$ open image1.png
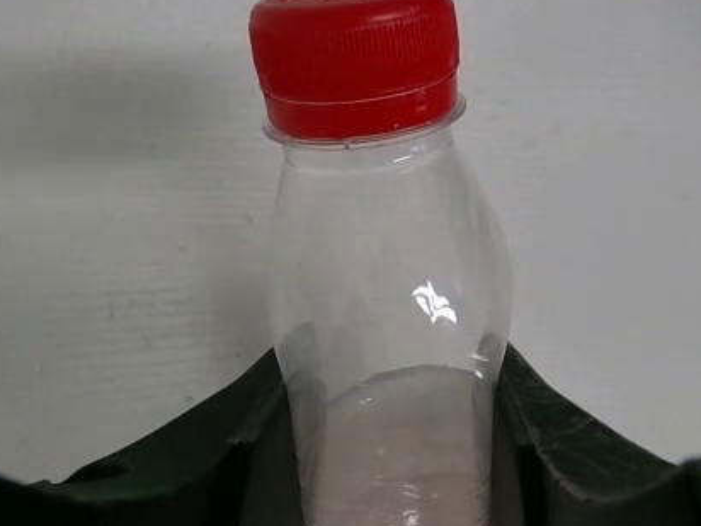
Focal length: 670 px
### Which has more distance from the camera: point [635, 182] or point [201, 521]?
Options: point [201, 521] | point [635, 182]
point [635, 182]

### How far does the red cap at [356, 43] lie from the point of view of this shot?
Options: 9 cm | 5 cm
9 cm

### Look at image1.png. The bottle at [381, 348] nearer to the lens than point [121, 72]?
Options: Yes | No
Yes

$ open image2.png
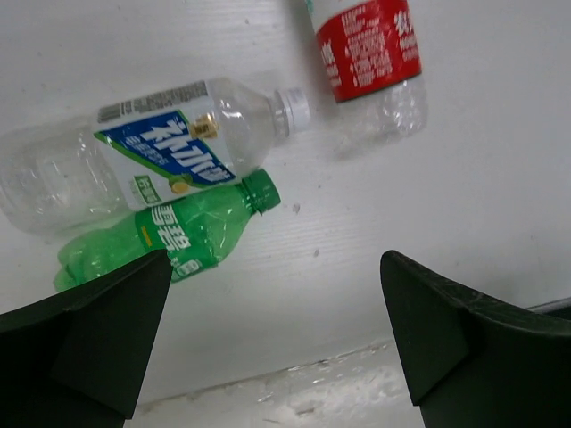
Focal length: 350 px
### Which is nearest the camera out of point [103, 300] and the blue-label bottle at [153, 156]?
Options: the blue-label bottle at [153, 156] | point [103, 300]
point [103, 300]

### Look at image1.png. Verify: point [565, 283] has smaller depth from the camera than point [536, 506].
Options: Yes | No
No

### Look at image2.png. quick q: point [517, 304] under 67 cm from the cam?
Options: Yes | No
Yes

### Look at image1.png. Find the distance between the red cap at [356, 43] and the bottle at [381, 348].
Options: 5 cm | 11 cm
5 cm

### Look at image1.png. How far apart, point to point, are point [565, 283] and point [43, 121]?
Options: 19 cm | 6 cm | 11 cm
19 cm

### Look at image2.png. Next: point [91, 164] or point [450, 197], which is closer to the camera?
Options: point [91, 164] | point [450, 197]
point [91, 164]

